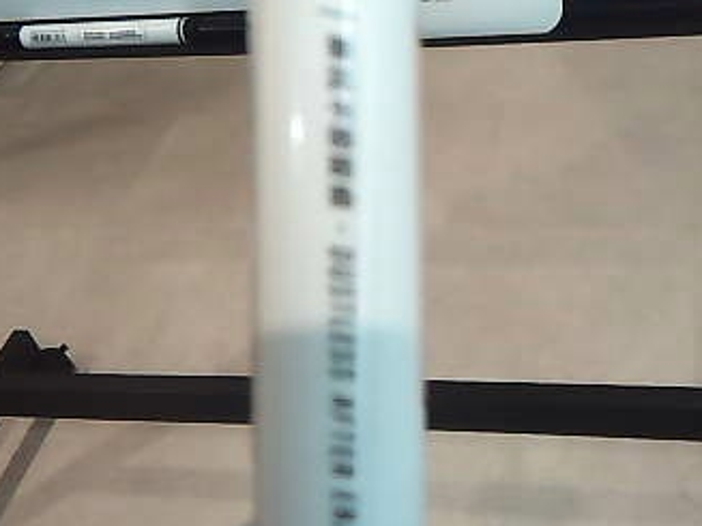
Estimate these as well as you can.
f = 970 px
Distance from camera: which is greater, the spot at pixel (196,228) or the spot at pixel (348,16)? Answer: The spot at pixel (196,228)
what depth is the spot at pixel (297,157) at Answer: 0.07 meters
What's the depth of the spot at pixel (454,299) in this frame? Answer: 1.32 meters
